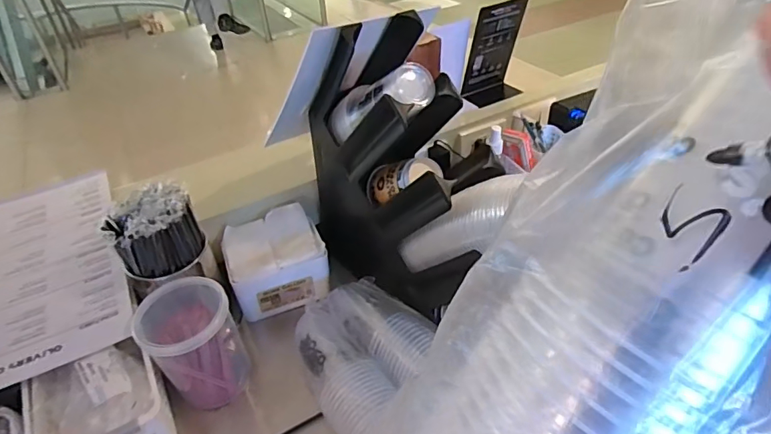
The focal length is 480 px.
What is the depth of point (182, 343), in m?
0.637
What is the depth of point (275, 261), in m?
0.769
